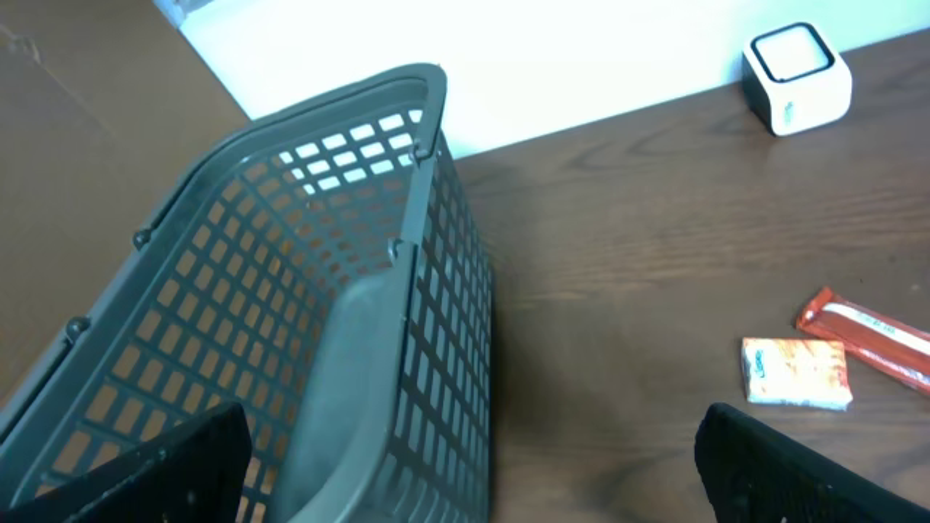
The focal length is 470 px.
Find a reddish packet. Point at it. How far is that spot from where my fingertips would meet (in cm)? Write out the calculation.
Where the fingertips would meet: pixel (463, 427), depth ≈ 9.5 cm
Reddish packet: pixel (887, 343), depth ≈ 38.1 cm
Forward = object depth − fingertip depth = 38.1 − 9.5 = 28.6 cm
Right of the fingertips ≈ 34.2 cm
Down from the fingertips ≈ 3.4 cm
Total distance = √(forward² + right² + down²) = √(28.6² + 34.2² + 3.4²) = 44.7 cm
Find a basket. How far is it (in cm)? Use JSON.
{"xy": [292, 304], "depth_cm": 57.7}
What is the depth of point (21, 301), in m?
0.443
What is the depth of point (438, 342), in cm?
31.5
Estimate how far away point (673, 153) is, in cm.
64.4
